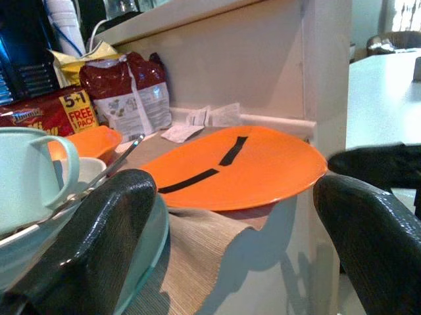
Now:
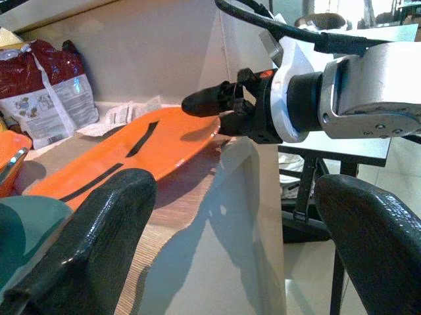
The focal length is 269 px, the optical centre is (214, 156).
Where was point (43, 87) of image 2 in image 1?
[131, 92]
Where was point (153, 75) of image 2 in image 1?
[228, 86]
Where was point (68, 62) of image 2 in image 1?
[153, 71]
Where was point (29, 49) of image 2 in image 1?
[125, 59]
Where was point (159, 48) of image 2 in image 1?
[237, 62]
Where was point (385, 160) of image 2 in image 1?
out of view
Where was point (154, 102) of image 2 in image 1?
[225, 111]
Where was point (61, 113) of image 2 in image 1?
[142, 115]
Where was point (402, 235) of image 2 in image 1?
on the gripper
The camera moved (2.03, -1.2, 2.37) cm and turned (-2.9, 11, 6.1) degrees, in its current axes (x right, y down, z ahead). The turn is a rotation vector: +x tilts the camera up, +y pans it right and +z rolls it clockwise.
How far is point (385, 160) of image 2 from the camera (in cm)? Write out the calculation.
Same point in image 1: out of view, so can't triangulate
Estimated depth ≈ 42.4 cm
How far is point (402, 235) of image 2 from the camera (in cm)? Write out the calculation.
Same point in image 1: it moves with the camera, so can't triangulate
Estimated depth ≈ 6.2 cm
